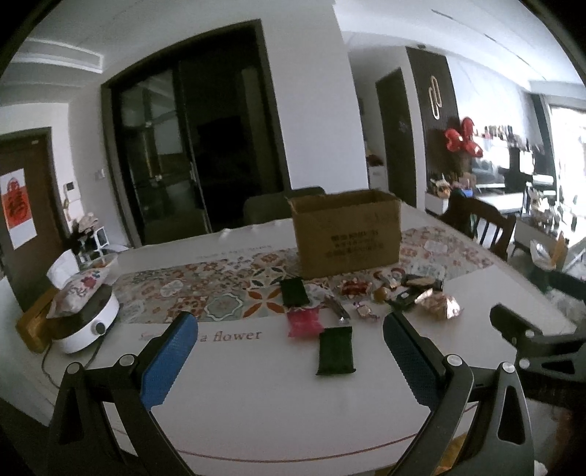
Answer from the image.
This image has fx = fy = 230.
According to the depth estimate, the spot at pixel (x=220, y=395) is 0.25 m from the camera.
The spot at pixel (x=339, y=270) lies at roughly 0.48 m from the camera.
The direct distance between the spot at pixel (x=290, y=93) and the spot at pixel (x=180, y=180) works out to 1.12 m.
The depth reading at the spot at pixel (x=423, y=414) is 0.17 m.
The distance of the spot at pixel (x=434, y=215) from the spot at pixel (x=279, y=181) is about 1.90 m.
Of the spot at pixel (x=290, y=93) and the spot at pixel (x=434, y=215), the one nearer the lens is the spot at pixel (x=290, y=93).
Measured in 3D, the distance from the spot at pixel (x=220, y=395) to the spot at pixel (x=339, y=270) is 0.34 m.
